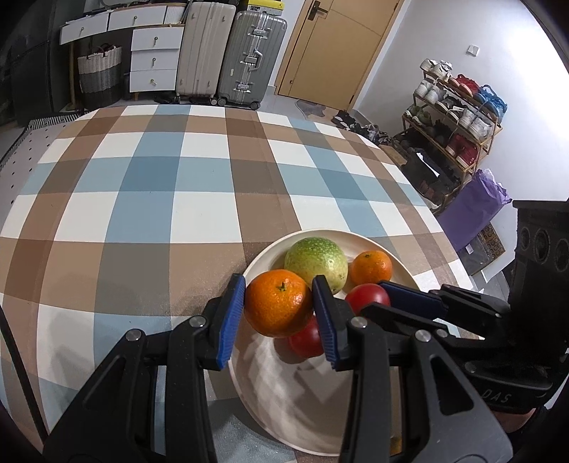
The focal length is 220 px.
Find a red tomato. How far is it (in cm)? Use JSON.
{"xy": [368, 293], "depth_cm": 12.3}
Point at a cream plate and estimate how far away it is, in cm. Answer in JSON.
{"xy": [299, 401], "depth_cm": 11.8}
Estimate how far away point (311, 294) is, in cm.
12.2
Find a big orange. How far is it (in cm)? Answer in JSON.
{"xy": [277, 307], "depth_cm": 11.0}
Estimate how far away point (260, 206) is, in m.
0.23
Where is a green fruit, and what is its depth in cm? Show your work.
Location: (315, 256)
Edge pixels: (294, 244), (345, 282)
Apparent size = sqrt((345 - 294)^2 + (282 - 244)^2) = 64 px
True size: about 4.7 cm
Depth = focal length * true size / apparent size = 220 * 4.7 / 64 = 16.2 cm
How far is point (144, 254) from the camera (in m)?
0.16
